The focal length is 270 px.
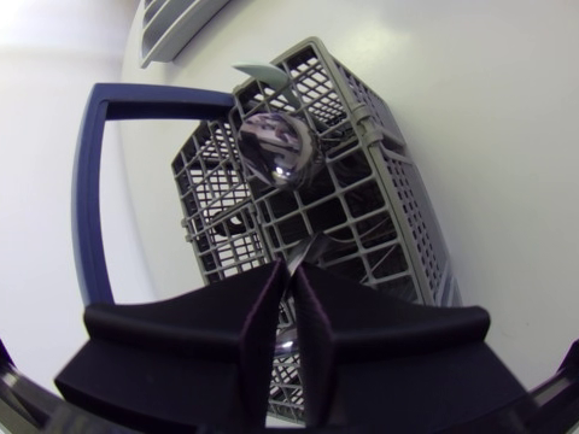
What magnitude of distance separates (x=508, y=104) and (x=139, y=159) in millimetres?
600

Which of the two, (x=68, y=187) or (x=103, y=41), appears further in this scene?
(x=103, y=41)

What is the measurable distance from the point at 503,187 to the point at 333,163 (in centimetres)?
15.3

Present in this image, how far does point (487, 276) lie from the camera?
6.98 inches

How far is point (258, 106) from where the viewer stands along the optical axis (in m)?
0.141

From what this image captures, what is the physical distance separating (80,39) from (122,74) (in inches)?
10.53

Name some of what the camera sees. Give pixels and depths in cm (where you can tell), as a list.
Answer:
- spoon (274,152): 10.9 cm
- basket (390,205): 10.8 cm
- thin metal handle (310,247)

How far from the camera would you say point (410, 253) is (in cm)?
10.6

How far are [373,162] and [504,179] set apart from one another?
14.2 cm

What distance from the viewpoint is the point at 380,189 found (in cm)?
11.0

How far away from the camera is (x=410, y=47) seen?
188mm

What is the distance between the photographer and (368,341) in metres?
0.039

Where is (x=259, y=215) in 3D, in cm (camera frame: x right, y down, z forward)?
(-1.6, -0.1, 14.7)

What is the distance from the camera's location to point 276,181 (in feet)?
0.367

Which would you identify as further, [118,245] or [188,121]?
[118,245]

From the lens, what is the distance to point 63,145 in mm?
456

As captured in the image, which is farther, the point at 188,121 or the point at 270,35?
the point at 188,121

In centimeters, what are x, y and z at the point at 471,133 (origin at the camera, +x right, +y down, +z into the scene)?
(14.4, -6.3, 17.4)
